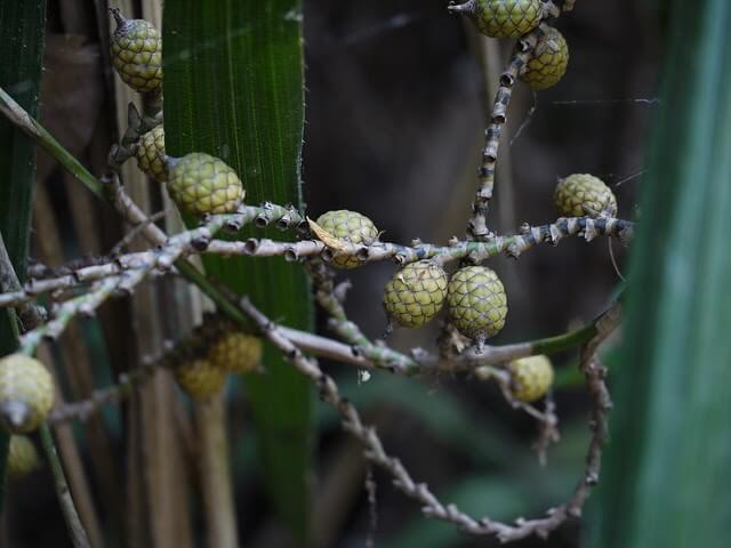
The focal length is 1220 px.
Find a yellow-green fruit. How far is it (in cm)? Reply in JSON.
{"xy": [137, 54], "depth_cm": 28.5}
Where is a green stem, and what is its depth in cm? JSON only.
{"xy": [564, 340], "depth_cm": 30.4}
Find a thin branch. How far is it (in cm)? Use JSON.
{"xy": [423, 488], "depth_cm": 33.5}
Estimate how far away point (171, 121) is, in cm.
29.4
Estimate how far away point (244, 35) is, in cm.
28.7
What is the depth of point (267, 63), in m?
0.291
